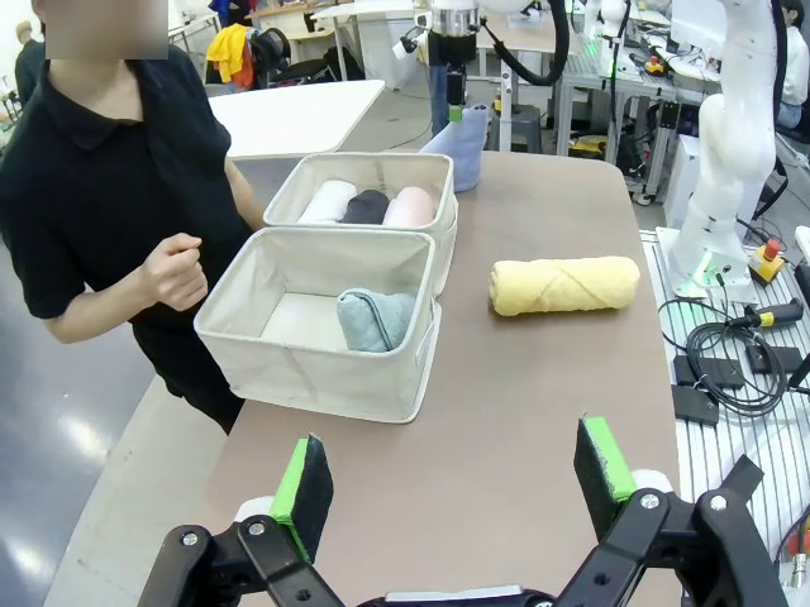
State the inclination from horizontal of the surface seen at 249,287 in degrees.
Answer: 84
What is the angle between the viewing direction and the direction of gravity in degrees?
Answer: 44
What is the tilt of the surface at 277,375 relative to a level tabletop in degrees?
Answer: 90
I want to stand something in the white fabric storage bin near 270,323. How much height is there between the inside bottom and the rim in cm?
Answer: 14
